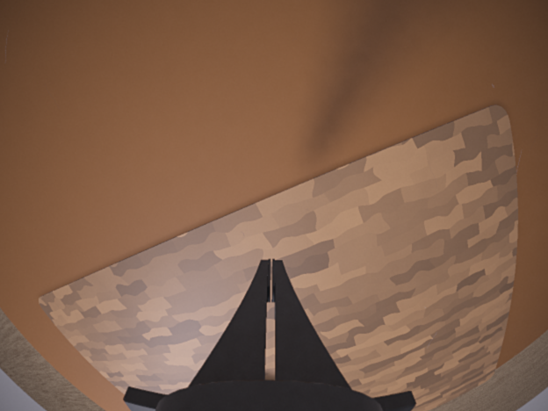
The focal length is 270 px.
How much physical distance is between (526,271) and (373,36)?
28.3 centimetres

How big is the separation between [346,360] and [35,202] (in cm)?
33.2

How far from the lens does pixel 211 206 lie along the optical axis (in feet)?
0.591

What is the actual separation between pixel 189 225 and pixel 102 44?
146mm

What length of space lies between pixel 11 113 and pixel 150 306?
0.220 m

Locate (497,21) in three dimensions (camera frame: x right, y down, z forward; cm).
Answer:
(16.9, -14.0, 12.3)

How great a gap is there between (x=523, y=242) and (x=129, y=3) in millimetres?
389

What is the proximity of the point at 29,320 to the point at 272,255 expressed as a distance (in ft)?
1.206

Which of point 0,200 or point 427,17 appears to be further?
point 0,200

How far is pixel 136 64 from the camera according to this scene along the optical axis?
0.481 feet

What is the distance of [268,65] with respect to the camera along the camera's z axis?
148 mm

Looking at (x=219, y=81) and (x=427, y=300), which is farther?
(x=427, y=300)

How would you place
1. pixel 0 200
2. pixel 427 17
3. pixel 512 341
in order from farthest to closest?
pixel 512 341 → pixel 0 200 → pixel 427 17

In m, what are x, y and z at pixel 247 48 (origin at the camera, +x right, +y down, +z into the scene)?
(-0.016, -0.094, 0.144)

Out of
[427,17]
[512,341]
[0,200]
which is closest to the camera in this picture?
[427,17]

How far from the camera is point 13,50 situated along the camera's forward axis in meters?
0.133

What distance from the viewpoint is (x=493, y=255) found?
0.622 ft

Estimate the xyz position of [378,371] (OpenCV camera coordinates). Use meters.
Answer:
(0.111, 0.178, 0.241)

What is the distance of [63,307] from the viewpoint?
0.225 m

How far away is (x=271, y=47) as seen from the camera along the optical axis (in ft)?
0.472

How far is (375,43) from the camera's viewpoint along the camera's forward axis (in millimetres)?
140

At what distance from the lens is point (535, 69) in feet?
0.431
